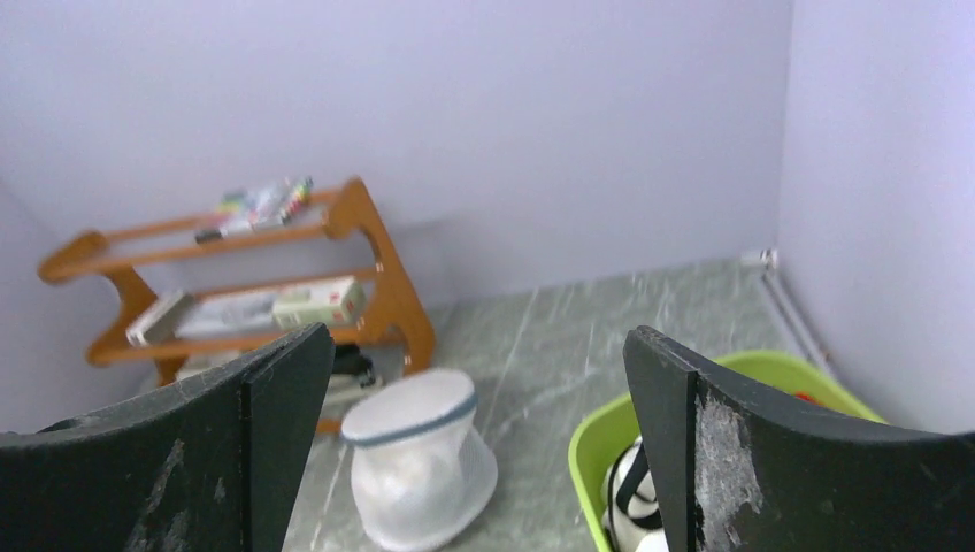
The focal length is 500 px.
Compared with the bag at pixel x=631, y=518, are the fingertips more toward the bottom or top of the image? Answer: Top.
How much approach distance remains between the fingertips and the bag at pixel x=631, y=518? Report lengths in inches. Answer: 1.5 inches.
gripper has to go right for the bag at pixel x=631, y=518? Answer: Yep.
